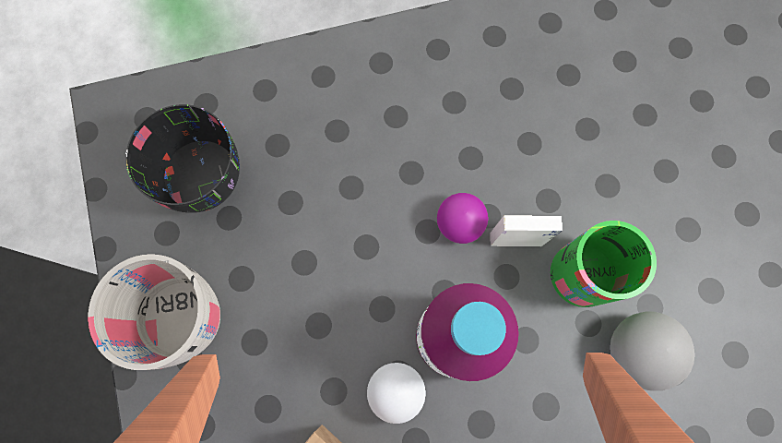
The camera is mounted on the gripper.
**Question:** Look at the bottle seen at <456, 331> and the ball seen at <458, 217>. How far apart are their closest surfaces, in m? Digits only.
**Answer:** 0.040

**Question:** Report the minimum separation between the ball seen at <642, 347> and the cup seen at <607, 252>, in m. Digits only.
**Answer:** 0.016

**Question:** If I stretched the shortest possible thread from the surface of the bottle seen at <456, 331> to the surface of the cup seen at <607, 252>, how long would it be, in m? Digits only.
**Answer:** 0.057

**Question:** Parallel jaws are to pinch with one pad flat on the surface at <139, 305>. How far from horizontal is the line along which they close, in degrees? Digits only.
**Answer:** 12

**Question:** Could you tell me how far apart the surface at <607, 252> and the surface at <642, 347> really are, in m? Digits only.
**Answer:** 0.085

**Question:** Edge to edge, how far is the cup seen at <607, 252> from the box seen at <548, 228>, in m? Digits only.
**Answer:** 0.012

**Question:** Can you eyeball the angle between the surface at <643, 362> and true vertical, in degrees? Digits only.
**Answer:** 51

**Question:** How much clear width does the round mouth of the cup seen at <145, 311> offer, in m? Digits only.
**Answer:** 0.069

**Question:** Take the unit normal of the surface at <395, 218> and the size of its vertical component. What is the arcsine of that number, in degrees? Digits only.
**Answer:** 90

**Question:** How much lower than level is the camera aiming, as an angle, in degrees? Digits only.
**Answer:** 77

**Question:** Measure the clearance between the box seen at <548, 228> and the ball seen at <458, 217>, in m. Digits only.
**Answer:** 0.006

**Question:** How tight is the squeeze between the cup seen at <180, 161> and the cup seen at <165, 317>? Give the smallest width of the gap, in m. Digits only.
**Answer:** 0.039

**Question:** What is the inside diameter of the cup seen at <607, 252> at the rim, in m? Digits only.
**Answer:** 0.047

